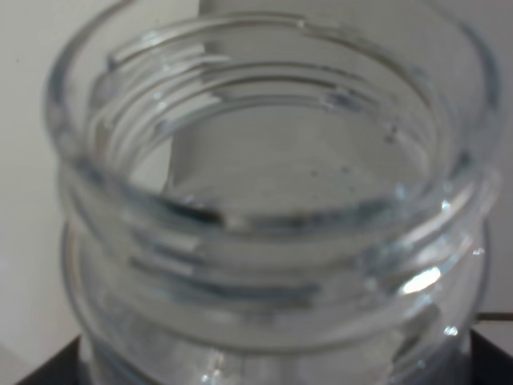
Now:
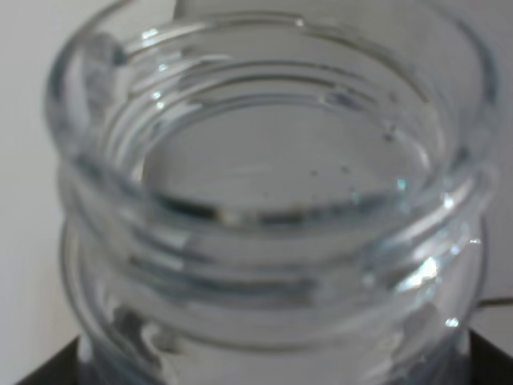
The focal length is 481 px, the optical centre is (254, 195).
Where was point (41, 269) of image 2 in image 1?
[53, 230]
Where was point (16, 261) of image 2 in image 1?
[27, 218]
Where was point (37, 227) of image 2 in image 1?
[53, 183]
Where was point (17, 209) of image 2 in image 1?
[33, 160]
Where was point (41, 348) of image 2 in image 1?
[46, 319]
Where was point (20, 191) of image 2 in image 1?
[38, 140]
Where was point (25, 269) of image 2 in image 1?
[36, 229]
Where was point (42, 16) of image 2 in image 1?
out of view
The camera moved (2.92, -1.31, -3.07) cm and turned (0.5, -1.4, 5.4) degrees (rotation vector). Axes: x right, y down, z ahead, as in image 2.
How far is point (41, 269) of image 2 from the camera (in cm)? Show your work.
Match in image 1: (53, 230)
Lens distortion: small
Corrected for the turn = (53, 230) rotated by (-0.5, 1.4, -5.4) degrees = (71, 252)
Shift in x = 71 − 41 = 30 px
Pixels from centre = 71 − 254 = -183 px
Depth = (focal length × move right − pixels from centre × move ahead) / shift = (481 × 2.92 − (-183) × (-3.07)) / 30 = (1404.52 − 561.81) / 30 = 842.71 / 30 = 28.1 cm
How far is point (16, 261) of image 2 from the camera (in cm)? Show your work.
Match in image 1: (27, 218)
Lens distortion: small
Corrected for the turn = (27, 218) rotated by (-0.5, 1.4, -5.4) degrees = (44, 242)
Shift in x = 44 − 16 = 28 px
Pixels from centre = 44 − 254 = -210 px
Depth = (focal length × move right − pixels from centre × move ahead) / shift = (481 × 2.92 − (-210) × (-3.07)) / 28 = (1404.52 − 644.7) / 28 = 759.82 / 28 = 27.1 cm
